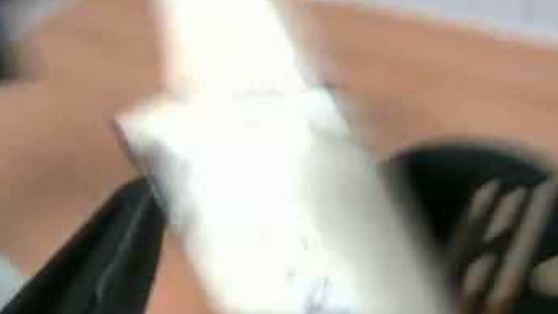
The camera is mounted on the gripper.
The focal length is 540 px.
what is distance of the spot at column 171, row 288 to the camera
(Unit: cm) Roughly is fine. 57
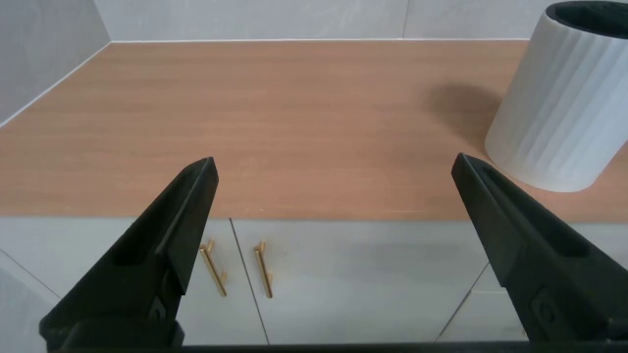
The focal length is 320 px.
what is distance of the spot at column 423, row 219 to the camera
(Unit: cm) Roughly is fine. 41
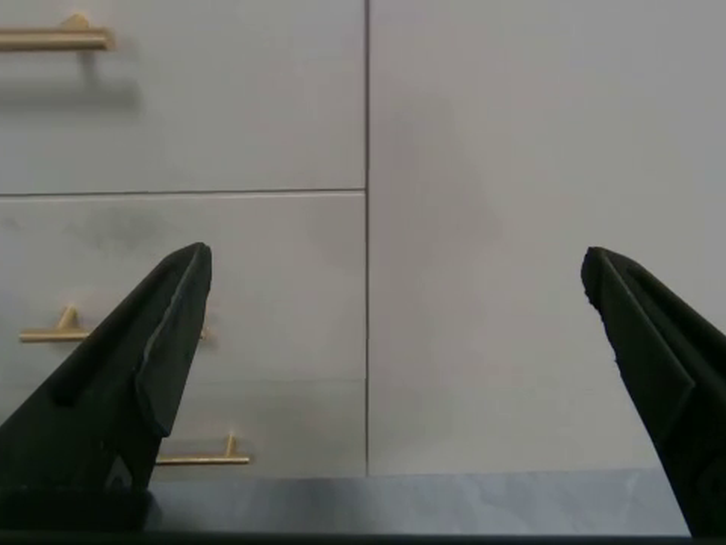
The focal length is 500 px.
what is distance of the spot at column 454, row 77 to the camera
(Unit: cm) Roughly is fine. 29
